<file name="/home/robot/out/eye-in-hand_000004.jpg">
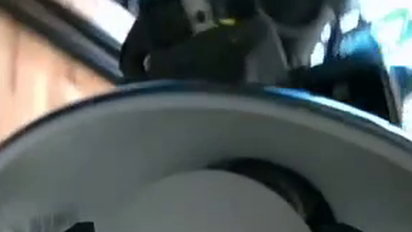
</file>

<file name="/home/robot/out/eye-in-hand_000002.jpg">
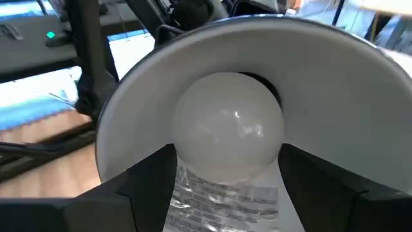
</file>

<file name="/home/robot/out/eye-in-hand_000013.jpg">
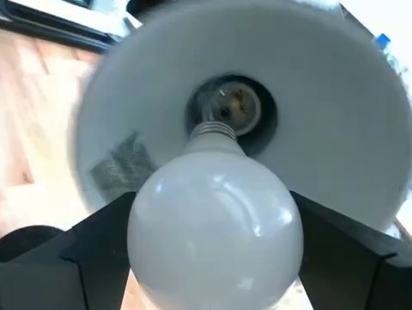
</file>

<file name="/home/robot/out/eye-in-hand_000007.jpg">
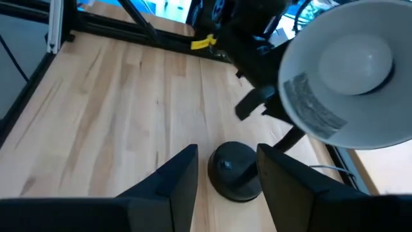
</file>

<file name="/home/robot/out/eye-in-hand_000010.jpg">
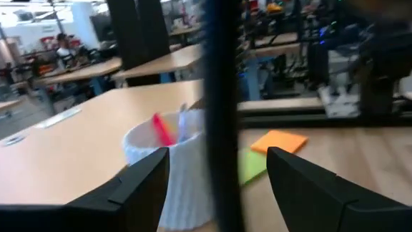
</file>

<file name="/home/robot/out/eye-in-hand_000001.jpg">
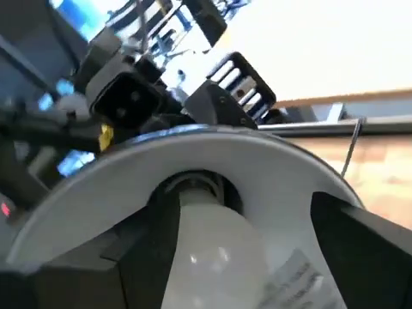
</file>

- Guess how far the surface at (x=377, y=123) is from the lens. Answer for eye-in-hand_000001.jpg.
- Close to 0.485 m.
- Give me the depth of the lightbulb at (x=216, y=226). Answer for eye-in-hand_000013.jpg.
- 0.072 m.
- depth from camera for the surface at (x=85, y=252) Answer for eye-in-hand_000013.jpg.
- The camera is 0.060 m from the surface at (x=85, y=252).
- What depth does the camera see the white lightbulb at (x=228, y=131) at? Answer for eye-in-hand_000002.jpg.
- 0.096 m from the camera.
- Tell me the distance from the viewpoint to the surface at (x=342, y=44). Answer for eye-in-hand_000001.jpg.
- It's roughly 0.732 m from the lens.
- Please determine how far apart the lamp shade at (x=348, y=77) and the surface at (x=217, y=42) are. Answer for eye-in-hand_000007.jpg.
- Somewhere around 0.188 m.
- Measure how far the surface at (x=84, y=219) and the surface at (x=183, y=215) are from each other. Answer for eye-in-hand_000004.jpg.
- Roughly 0.030 m.
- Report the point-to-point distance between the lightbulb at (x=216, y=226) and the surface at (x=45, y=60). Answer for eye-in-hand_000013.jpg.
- ~0.602 m
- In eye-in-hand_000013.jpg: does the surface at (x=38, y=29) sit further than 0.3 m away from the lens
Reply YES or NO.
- YES.
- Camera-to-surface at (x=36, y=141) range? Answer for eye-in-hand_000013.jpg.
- Looks like 0.412 m.
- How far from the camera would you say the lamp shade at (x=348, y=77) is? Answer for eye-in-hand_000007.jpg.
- Its depth is about 0.217 m.
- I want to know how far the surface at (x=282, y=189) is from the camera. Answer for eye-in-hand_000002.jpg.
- About 0.112 m.
